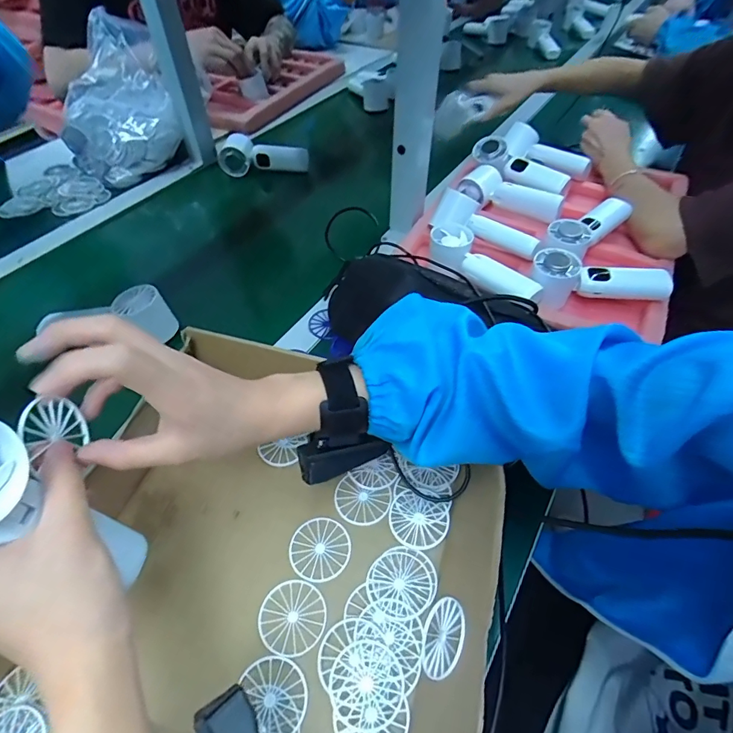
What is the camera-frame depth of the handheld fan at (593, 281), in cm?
52.8
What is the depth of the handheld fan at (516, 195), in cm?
64.5
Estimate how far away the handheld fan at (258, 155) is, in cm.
77.9
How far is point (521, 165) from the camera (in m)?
0.668
